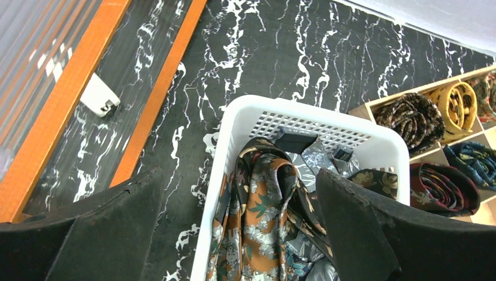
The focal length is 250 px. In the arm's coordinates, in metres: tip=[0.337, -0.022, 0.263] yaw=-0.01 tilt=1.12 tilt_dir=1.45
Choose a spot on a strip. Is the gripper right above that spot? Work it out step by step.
Strip: pixel (21, 178)
Spot straight below the gripper: (212, 186)
Offset right in the image ≈ -0.163 m
Offset up in the image ≈ 0.000 m
Image right, in the arm's axes = (cos(yaw), sin(yaw)) = (cos(-0.01), sin(-0.01)) = (1.000, -0.010)
Image up, in the arm's axes = (-sin(yaw), cos(yaw)) = (0.010, 1.000)
Move = offset right * image right + offset up * image up = -0.163 * (1.000, -0.010) + 0.000 * (0.010, 1.000) = (-0.163, 0.002) m
Target = tip + move = (0.337, -0.022) + (-0.163, 0.002) = (0.174, -0.020) m
Distance to move = sqrt((-0.163)^2 + 0.002^2) = 0.163 m
Lined up (within 0.02 m)? 0.163 >= 0.02, so no
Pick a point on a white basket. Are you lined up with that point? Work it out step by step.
White basket: pixel (255, 114)
Spot straight below the gripper: (212, 186)
Offset right in the image ≈ 0.054 m
Offset up in the image ≈ 0.095 m
Image right, in the arm's axes = (cos(yaw), sin(yaw)) = (cos(-0.01), sin(-0.01)) = (1.000, -0.010)
Image up, in the arm's axes = (-sin(yaw), cos(yaw)) = (0.010, 1.000)
Move = offset right * image right + offset up * image up = 0.054 * (1.000, -0.010) + 0.095 * (0.010, 1.000) = (0.055, 0.094) m
Target = tip + move = (0.337, -0.022) + (0.055, 0.094) = (0.392, 0.072) m
Distance to move = sqrt(0.055^2 + 0.094^2) = 0.109 m
Lined up (within 0.02 m)? 0.109 >= 0.02, so no
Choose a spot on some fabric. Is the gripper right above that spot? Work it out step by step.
Fabric: pixel (410, 116)
Spot straight below the gripper: (212, 186)
Offset right in the image ≈ 0.342 m
Offset up in the image ≈ 0.126 m
Image right, in the arm's axes = (cos(yaw), sin(yaw)) = (cos(-0.01), sin(-0.01)) = (1.000, -0.010)
Image up, in the arm's axes = (-sin(yaw), cos(yaw)) = (0.010, 1.000)
Move = offset right * image right + offset up * image up = 0.342 * (1.000, -0.010) + 0.126 * (0.010, 1.000) = (0.343, 0.123) m
Target = tip + move = (0.337, -0.022) + (0.343, 0.123) = (0.680, 0.101) m
Distance to move = sqrt(0.343^2 + 0.123^2) = 0.364 m
Lined up (within 0.02 m)? 0.364 >= 0.02, so no
